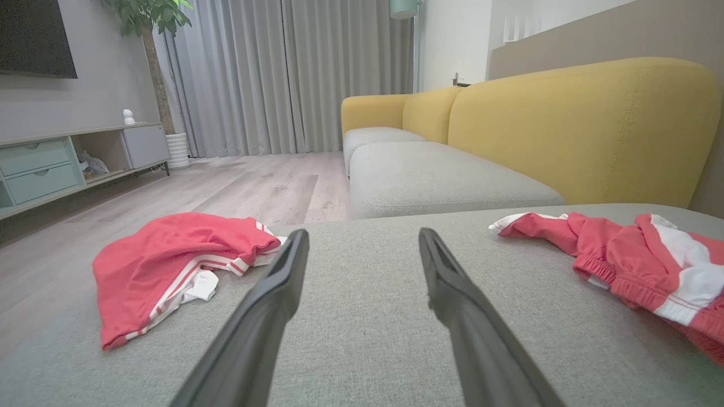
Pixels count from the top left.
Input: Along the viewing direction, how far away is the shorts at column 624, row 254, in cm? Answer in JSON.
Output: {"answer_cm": 26}
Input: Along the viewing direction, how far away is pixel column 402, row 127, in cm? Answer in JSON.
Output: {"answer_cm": 283}
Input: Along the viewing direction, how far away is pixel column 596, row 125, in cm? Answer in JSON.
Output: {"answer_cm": 70}
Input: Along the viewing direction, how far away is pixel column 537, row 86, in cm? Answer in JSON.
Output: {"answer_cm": 95}
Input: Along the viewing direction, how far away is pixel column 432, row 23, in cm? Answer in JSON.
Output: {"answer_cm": 282}
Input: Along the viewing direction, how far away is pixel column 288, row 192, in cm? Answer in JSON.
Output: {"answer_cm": 202}
